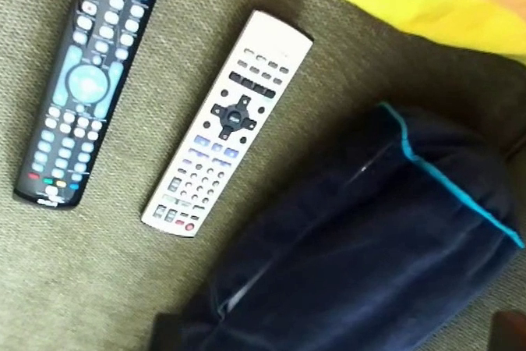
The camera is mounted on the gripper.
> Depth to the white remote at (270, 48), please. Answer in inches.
roughly 15.8 in
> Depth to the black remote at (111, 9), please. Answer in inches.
roughly 14.1 in
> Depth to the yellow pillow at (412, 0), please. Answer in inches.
roughly 15.2 in
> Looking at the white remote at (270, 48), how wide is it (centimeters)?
roughly 4.9 cm
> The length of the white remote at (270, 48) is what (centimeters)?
roughly 19.0 cm
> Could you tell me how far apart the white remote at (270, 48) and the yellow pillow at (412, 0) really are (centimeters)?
roughly 10.0 cm
